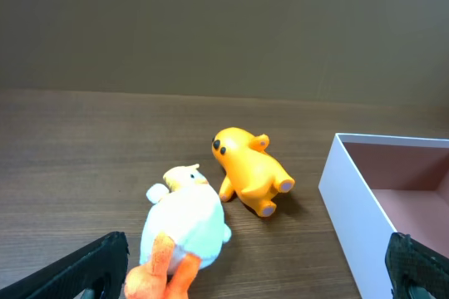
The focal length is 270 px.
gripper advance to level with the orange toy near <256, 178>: 0.192 m
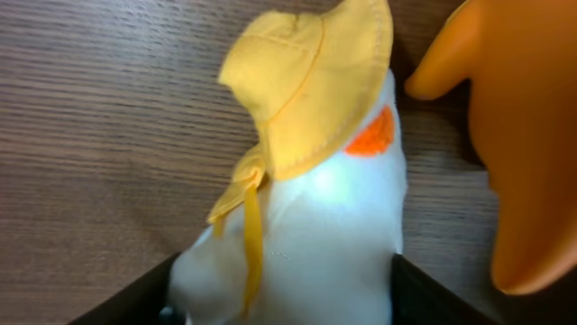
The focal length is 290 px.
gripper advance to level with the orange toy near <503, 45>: 0.019 m
